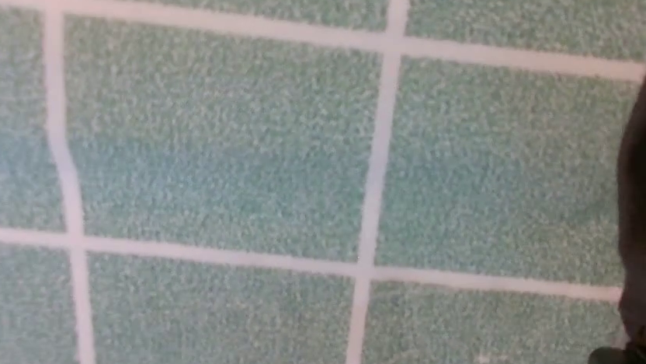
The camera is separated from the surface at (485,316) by 12.2 centimeters.
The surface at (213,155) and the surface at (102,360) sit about 4.7 centimeters from each other.
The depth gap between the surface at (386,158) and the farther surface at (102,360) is 2.1 centimeters.
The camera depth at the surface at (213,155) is 11.1 centimeters.
